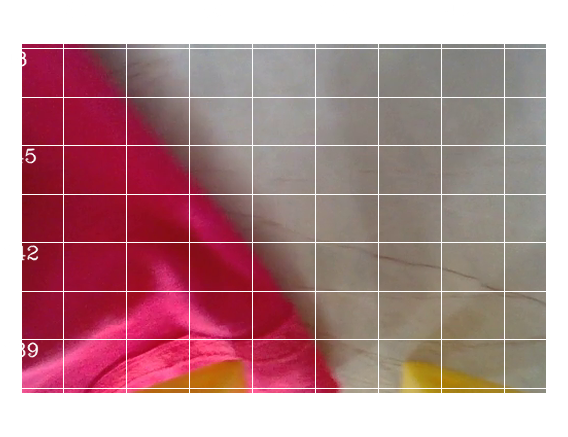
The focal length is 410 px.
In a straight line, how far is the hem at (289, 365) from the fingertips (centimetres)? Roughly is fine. 1 cm.
